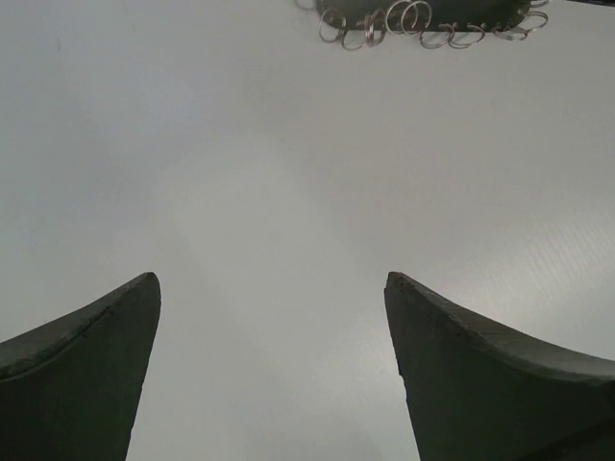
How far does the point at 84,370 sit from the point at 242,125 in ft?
0.829

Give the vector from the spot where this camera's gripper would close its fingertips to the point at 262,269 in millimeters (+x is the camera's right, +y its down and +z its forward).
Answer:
(-23, 12, 175)

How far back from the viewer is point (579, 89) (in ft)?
1.027

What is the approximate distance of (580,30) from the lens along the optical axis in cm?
31.0

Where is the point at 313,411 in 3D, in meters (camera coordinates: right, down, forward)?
(0.004, 0.147, 0.334)

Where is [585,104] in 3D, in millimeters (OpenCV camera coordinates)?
(201, -92, 314)

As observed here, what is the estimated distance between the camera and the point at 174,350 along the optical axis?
0.329m

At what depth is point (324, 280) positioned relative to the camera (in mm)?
324

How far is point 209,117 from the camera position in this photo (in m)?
0.313

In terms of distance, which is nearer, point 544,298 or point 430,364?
point 430,364

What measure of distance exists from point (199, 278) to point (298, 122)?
0.144 metres

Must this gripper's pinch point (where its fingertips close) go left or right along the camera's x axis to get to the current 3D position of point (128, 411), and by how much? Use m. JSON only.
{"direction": "left", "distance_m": 0.038}

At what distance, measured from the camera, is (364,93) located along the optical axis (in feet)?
1.024

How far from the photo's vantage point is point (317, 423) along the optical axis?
1.098 feet

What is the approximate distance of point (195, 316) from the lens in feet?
1.072

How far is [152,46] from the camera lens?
30.8 cm

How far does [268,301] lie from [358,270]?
7.5 centimetres

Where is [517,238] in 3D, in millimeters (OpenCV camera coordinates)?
(157, 6, 322)

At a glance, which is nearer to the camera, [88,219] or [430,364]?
[430,364]

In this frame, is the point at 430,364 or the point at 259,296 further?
the point at 259,296

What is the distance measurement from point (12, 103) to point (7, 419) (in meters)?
0.340

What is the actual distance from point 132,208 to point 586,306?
1.175 ft

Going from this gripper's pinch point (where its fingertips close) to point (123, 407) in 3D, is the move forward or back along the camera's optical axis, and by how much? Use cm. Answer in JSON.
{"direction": "back", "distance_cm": 3.9}

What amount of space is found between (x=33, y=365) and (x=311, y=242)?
258mm

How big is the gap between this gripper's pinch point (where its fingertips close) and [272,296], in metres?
0.180
